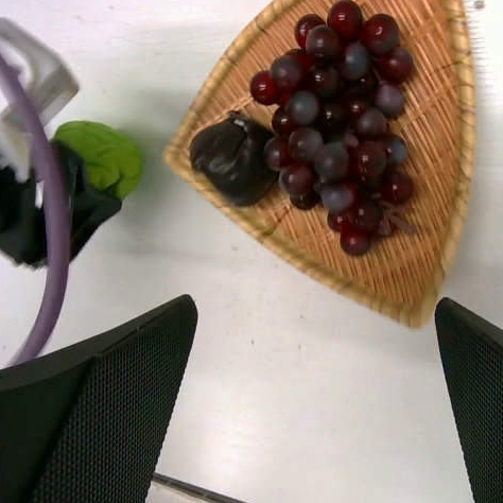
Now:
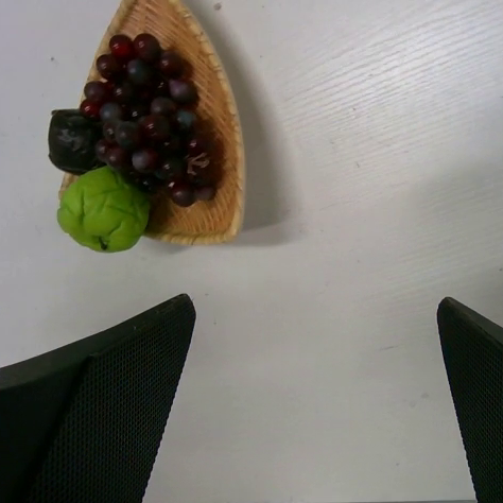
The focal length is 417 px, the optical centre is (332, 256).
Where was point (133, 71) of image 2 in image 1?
[350, 60]
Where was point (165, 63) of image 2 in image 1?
[393, 64]
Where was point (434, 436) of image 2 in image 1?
out of view
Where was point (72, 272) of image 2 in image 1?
[126, 223]
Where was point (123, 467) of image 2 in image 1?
on the gripper
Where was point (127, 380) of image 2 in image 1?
on the gripper
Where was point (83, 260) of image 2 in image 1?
[146, 217]
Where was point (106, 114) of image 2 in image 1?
[297, 108]
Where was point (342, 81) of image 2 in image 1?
out of view
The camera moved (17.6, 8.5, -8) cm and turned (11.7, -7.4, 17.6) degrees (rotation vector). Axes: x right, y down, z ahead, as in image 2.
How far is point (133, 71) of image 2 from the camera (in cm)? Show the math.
Match in image 1: (350, 60)
Lens distortion: small
With the camera's turn undone = (350, 60) rotated by (-11.7, 7.4, -17.6) degrees = (357, 150)
Shift in x = 357 − 133 = 224 px
Pixels from centre = 357 − 332 = 25 px
Depth = (focal length × move right − pixels from centre × move ahead) ÷ shift = (417 × 17.6 − 25 × (-8)) ÷ 224 = (7339.2 − (-200)) ÷ 224 = 7539.2 ÷ 224 = 33.7 cm
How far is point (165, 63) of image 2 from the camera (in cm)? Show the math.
Match in image 1: (393, 64)
Lens distortion: small
With the camera's turn undone = (393, 64) rotated by (-11.7, 7.4, -17.6) degrees = (396, 139)
Shift in x = 396 − 165 = 231 px
Pixels from centre = 396 − 332 = 64 px
Depth = (focal length × move right − pixels from centre × move ahead) ÷ shift = (417 × 17.6 − 64 × (-8)) ÷ 231 = (7339.2 − (-512)) ÷ 231 = 7851.2 ÷ 231 = 34.0 cm
